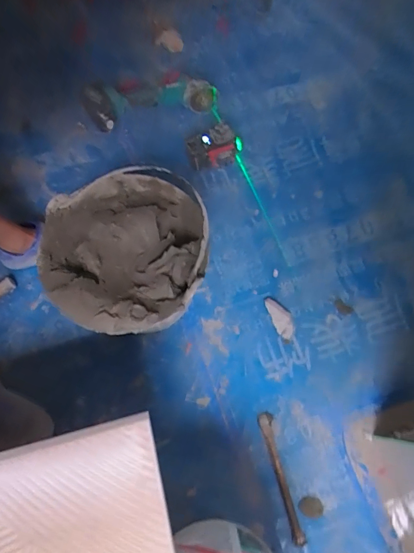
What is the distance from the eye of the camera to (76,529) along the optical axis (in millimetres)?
425

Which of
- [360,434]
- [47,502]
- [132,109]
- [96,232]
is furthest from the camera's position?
[132,109]

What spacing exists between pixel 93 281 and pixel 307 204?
59.8 centimetres

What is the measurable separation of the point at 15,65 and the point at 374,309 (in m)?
1.18

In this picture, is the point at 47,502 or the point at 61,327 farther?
the point at 61,327

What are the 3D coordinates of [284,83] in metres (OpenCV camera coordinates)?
(0.242, -0.606, 1.129)

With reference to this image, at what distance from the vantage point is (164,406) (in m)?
0.80

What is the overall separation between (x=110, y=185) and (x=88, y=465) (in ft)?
1.63

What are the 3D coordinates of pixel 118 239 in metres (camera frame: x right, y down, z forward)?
(-0.169, -0.071, 0.682)

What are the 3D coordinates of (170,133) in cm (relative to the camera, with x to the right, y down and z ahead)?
(-9.7, -38.0, 95.7)

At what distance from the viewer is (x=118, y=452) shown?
45.1 cm

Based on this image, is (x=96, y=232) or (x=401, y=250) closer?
(x=96, y=232)

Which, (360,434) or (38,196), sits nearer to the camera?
(360,434)

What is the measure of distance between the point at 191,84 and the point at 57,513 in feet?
3.14

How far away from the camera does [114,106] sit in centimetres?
95.1

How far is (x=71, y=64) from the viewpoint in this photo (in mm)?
1022

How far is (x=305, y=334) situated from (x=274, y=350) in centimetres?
8.4

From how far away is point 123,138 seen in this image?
38.41 inches

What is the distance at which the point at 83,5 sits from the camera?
1.04m

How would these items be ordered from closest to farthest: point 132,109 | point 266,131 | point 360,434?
1. point 360,434
2. point 132,109
3. point 266,131

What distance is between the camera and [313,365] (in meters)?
0.84

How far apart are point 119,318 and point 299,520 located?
1.777ft

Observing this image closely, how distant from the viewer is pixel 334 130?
1127 mm
